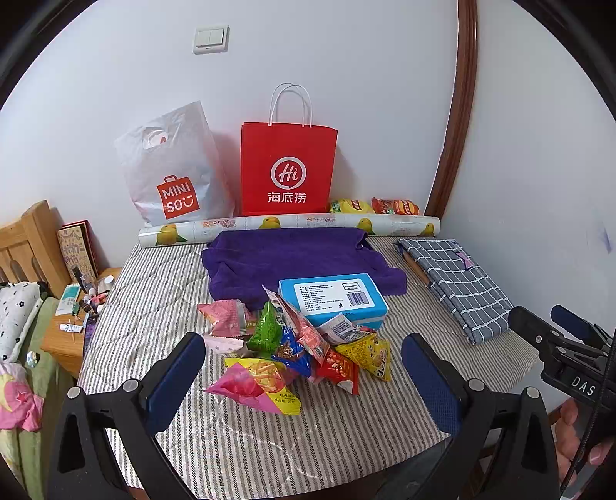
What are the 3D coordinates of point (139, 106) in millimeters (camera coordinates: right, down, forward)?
(-437, -431, 403)

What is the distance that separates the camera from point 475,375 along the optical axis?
0.30 metres

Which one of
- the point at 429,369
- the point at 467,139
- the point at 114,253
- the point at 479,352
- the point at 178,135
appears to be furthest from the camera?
the point at 114,253

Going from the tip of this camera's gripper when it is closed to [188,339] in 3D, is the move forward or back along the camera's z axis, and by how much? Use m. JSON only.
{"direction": "back", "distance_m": 0.037}

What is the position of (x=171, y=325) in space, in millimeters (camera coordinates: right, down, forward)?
(-216, 94, 338)

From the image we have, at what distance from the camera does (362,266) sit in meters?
0.51

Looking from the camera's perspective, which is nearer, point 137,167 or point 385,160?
point 137,167

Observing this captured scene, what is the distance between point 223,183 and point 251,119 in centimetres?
19.5

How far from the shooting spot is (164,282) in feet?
1.38

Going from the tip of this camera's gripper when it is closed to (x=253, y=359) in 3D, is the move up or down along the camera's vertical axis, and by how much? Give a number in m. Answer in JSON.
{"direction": "down", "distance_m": 0.069}

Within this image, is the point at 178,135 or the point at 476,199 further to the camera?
the point at 476,199

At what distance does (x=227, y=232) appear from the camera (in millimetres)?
511

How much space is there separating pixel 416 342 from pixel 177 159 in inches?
20.51

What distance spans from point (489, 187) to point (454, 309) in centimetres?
46.8

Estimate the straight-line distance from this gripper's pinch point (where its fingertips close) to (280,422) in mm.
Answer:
194

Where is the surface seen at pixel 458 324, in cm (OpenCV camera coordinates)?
(31.4, 11.4, 39.5)

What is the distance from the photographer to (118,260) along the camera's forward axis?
2.181 feet

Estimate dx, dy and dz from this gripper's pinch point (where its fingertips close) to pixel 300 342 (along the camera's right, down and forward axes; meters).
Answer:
(-0.004, 0.054, 0.145)

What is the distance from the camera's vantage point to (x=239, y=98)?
476 millimetres

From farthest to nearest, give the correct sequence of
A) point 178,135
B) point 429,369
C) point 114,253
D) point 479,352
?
point 114,253
point 178,135
point 479,352
point 429,369

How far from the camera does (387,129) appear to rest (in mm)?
607

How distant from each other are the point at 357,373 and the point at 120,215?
0.78 m

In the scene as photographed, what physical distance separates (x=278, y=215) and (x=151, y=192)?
1.043ft

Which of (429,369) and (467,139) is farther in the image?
(467,139)

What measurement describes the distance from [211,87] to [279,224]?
1.349 ft

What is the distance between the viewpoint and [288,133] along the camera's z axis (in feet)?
1.54

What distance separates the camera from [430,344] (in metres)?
0.35
